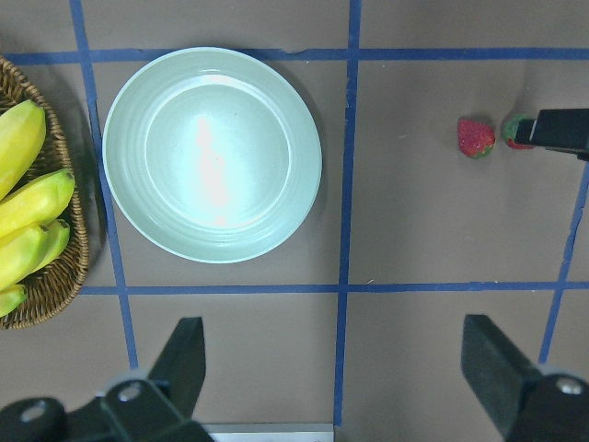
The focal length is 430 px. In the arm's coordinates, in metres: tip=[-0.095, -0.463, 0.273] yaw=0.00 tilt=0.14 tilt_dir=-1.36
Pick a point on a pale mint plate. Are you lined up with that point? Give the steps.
Pale mint plate: pixel (212, 147)
Spot straight below the gripper: (311, 169)
Offset right in the image: about -0.092 m
Offset up in the image: about 0.020 m
Image right, in the arm's axes = (cos(yaw), sin(yaw)) = (cos(0.00), sin(0.00)) = (1.000, 0.000)
Image up, in the arm's axes = (-sin(yaw), cos(yaw)) = (0.000, 1.000)
Move = offset right * image right + offset up * image up = -0.092 * (1.000, 0.000) + 0.020 * (0.000, 1.000) = (-0.092, 0.020) m
Goal = tip + move = (-0.095, -0.463) + (-0.092, 0.020) = (-0.187, -0.443) m
Length of the move = sqrt((-0.092)^2 + 0.020^2) = 0.094 m
Lined up (within 0.02 m)? 0.094 >= 0.02, so no
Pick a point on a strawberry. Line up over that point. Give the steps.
Strawberry: pixel (475, 135)
Spot straight below the gripper: (311, 169)
Offset right in the image: about 0.147 m
Offset up in the image: about 0.028 m
Image right, in the arm's axes = (cos(yaw), sin(yaw)) = (cos(0.00), sin(0.00)) = (1.000, 0.000)
Image up, in the arm's axes = (-sin(yaw), cos(yaw)) = (0.000, 1.000)
Move = offset right * image right + offset up * image up = 0.147 * (1.000, 0.000) + 0.028 * (0.000, 1.000) = (0.147, 0.028) m
Goal = tip + move = (-0.095, -0.463) + (0.147, 0.028) = (0.052, -0.435) m
Length of the move = sqrt(0.147^2 + 0.028^2) = 0.150 m
Lined up to begin with (within 0.02 m)? 0.150 >= 0.02, so no
